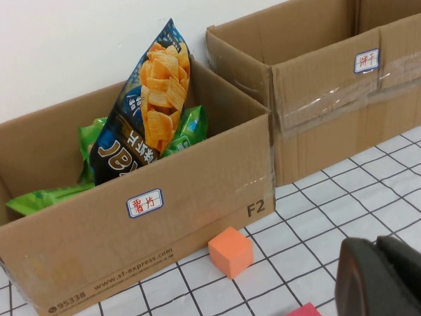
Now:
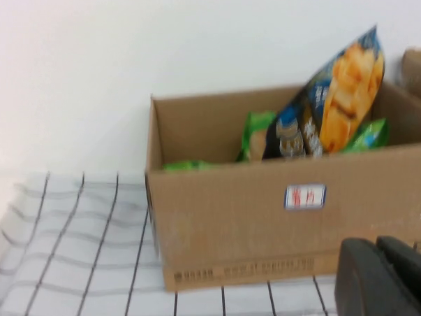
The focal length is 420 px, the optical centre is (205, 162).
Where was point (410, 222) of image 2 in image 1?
[240, 191]
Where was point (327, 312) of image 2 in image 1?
[191, 290]
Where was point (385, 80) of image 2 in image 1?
[194, 62]
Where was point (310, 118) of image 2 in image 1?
[130, 131]
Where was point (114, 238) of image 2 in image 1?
out of view
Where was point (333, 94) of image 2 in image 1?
[147, 99]
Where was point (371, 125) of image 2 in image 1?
[190, 113]
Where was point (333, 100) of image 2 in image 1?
[148, 104]
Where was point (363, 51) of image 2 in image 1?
[164, 49]
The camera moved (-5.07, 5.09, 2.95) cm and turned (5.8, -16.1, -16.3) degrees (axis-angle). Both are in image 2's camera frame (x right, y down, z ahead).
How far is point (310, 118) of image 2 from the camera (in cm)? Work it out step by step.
In image 1: (130, 131)
Lens distortion: small
Corrected for the turn = (130, 131) rotated by (-5.8, 16.1, 16.3) degrees = (253, 170)
Disparity in x = 253 - 310 = -57 px
Pixels from centre = 253 - 205 = 48 px
Depth = (focal length · move right - pixels from centre · move ahead) / disparity = (420 · (-5.07) - 48 · 2.95) / (-57) = (-2129.4 - 141.6) / (-57) = -2271 / (-57) = 39.8 cm
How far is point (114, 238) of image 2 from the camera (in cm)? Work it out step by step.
In image 1: out of view, so can't triangulate
Depth ≈ 53.3 cm
